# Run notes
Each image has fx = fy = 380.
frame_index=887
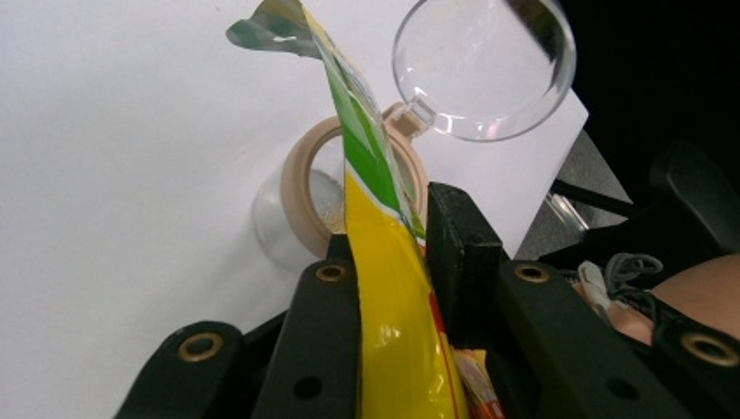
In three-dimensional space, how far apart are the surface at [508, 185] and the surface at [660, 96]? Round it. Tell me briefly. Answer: It comes to 88 centimeters.
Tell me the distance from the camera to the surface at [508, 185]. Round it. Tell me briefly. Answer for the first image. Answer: 37 centimeters or so.
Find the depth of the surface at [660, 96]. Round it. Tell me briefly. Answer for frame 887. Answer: Roughly 96 centimeters from the viewpoint.
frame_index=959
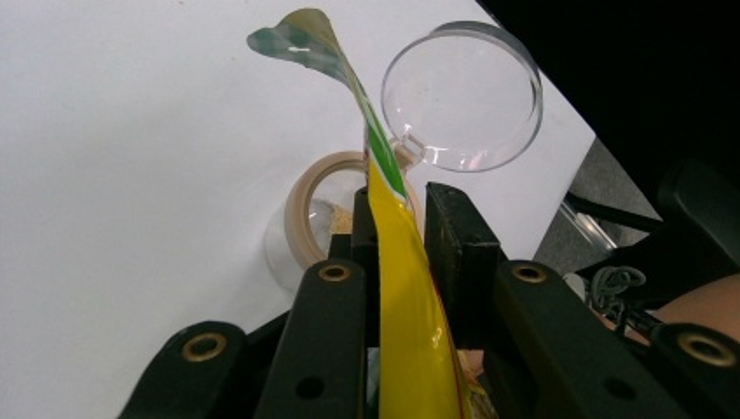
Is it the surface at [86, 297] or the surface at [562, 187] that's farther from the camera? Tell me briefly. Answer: The surface at [562, 187] is farther.
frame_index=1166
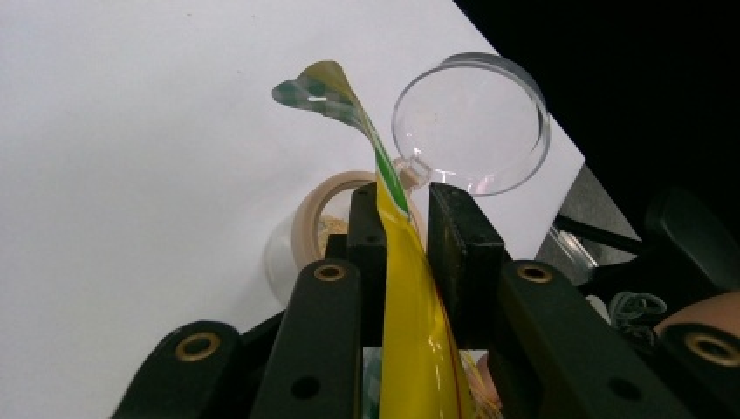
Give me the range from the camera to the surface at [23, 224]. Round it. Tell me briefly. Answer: That's 22 centimeters.
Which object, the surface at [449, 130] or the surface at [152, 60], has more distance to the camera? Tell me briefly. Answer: It would be the surface at [152, 60].
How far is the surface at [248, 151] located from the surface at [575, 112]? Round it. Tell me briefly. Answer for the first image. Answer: ~39 centimeters
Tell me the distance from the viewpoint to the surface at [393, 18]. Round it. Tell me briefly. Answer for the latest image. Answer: It's about 40 centimeters away.
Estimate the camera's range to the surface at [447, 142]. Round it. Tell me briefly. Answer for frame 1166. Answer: Approximately 21 centimeters.
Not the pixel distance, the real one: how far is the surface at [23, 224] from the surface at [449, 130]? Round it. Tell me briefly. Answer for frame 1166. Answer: About 25 centimeters.
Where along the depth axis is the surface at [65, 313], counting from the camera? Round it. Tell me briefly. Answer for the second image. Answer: About 22 centimeters.
